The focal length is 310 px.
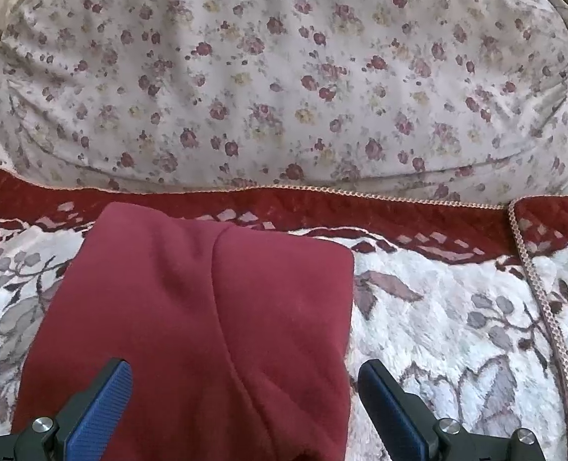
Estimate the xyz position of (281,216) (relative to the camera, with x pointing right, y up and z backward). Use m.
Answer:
(-0.003, 0.017, -0.377)

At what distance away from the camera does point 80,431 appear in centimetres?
5.4

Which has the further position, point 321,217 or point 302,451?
point 321,217

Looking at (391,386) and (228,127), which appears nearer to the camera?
(391,386)

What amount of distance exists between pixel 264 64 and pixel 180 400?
424mm

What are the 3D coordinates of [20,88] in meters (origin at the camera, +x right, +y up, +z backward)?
(-0.543, 0.345, -0.422)

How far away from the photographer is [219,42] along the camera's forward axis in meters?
0.39

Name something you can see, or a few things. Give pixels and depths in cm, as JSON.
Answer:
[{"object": "big floral-covered cushion", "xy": [275, 73], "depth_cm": 39.7}, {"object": "plush white-and-red floral blanket", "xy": [448, 321], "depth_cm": 23.4}]

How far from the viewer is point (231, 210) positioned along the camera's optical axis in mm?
377

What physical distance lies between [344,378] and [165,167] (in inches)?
15.74

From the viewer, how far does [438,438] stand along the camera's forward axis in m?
0.06

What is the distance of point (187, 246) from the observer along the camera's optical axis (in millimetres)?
195

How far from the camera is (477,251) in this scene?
33.3cm

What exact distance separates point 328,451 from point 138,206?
0.766ft

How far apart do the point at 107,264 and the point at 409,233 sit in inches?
12.68

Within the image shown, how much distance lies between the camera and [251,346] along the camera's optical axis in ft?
0.44

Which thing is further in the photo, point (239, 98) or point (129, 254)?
point (239, 98)

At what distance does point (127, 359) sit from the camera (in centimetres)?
13.0
